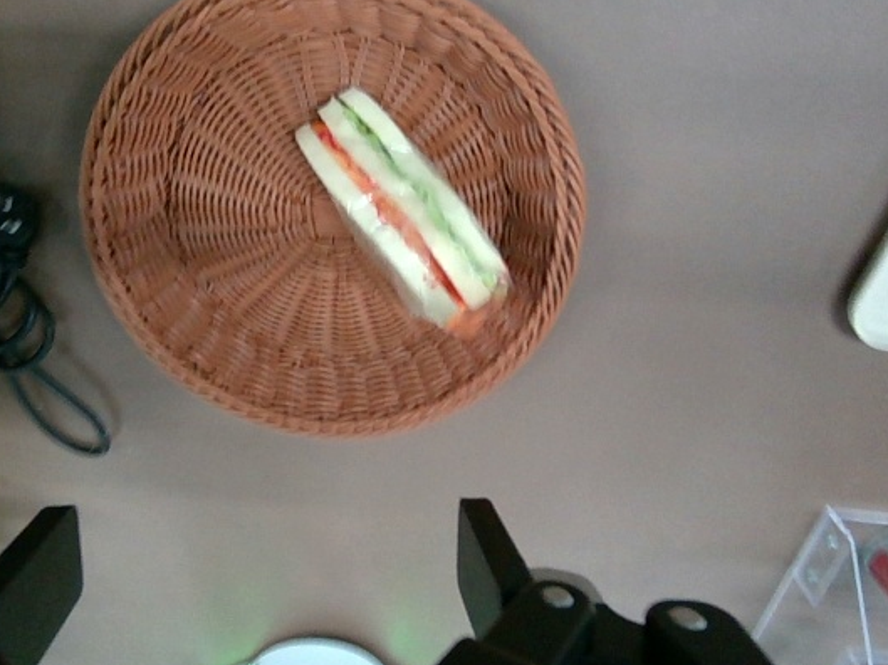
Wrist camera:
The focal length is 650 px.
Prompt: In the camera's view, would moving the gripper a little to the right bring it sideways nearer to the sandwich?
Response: Yes.

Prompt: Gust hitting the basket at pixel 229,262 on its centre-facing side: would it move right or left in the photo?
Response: Left.

